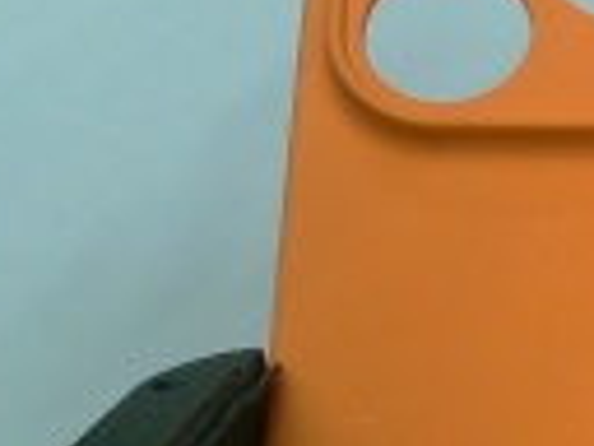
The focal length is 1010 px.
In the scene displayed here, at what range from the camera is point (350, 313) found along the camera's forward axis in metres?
0.089

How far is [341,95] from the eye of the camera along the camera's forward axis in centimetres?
9.6

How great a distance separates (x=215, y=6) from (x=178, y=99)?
30 millimetres

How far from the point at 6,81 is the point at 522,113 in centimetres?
21.5

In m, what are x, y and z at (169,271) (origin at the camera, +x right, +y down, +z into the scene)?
(-0.027, 0.011, 0.238)

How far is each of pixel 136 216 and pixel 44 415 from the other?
0.050 m

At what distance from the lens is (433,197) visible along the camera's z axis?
0.297 ft

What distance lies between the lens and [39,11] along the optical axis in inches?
11.63

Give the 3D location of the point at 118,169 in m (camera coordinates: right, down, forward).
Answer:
(-0.040, -0.012, 0.258)

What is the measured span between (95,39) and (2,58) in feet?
0.078

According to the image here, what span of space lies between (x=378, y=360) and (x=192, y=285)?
0.495ft

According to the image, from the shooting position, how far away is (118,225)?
0.250 meters

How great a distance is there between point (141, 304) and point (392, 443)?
157 millimetres

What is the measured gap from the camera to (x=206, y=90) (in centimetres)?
26.5

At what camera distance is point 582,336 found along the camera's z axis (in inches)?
3.25

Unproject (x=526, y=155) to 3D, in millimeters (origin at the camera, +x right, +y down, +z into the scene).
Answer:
(20, -6, 89)

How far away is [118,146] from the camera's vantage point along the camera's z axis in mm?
263

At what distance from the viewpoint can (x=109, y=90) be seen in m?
0.273
